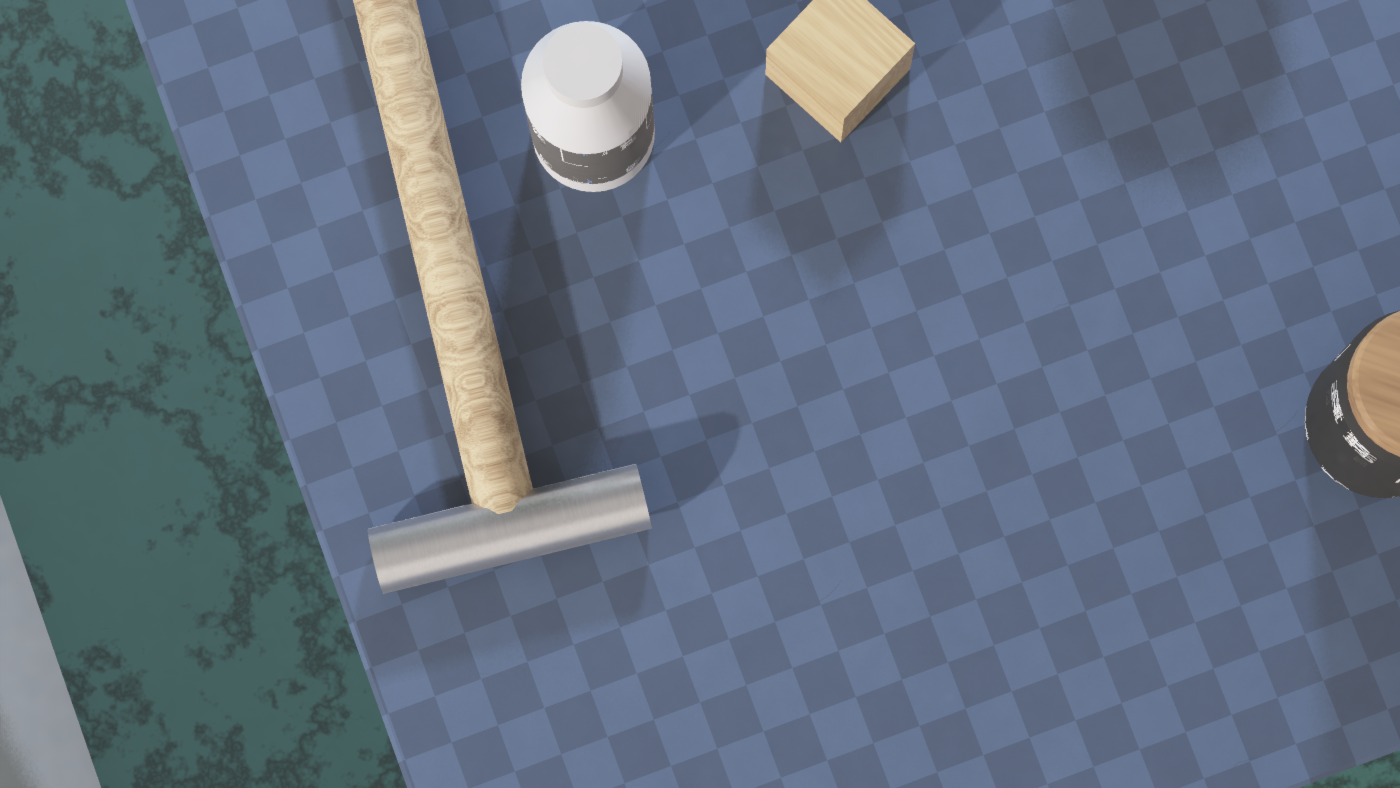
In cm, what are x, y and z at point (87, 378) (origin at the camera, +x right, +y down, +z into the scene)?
(-36.8, -0.9, 223.6)

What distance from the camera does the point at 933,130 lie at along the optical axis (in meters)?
1.521

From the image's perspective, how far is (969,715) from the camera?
148.3cm

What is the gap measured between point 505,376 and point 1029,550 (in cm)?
22.2

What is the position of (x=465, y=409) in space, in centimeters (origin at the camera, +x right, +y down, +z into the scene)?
(-9.3, 0.6, 148.0)

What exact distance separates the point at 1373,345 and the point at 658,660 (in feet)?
1.019

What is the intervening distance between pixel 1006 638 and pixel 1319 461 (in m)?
0.144

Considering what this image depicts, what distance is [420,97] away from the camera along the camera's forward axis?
1.500 meters

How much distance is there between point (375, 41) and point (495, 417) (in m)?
0.162

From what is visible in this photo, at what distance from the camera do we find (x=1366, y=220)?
1513 millimetres

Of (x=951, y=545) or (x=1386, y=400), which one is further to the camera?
(x=951, y=545)

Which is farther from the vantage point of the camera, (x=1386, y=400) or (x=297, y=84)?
(x=297, y=84)

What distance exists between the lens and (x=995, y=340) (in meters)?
1.507

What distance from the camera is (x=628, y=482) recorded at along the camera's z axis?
1473 mm

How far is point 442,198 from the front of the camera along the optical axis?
4.897 ft

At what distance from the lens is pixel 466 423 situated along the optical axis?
1479 millimetres

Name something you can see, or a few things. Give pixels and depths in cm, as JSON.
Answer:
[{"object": "bottle", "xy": [589, 105], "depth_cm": 141.4}, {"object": "hammer", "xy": [467, 352], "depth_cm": 148.2}]
